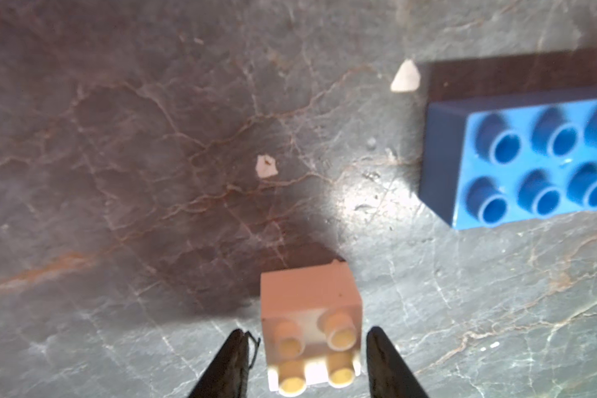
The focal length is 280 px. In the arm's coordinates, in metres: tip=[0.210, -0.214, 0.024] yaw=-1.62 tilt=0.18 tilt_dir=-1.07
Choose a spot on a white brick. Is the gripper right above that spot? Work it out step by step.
White brick: pixel (309, 316)
Where the gripper would land: (307, 343)
Offset right in the image ≈ 0.000 m
Offset up in the image ≈ 0.015 m
Image right, in the arm's axes = (cos(yaw), sin(yaw)) = (cos(-1.62), sin(-1.62)) = (-0.049, -0.999)
Image up, in the arm's axes = (-sin(yaw), cos(yaw)) = (0.999, -0.049)
Move = offset right · image right + offset up · image up = 0.000 · (-0.049, -0.999) + 0.015 · (0.999, -0.049) = (0.015, -0.001) m
New position = tip + move = (0.210, -0.214) + (0.015, -0.001) = (0.225, -0.215) m
Length of the move = √(0.015² + (-0.001)²) = 0.015 m
Lined up (within 0.02 m)? 0.015 < 0.02, so yes
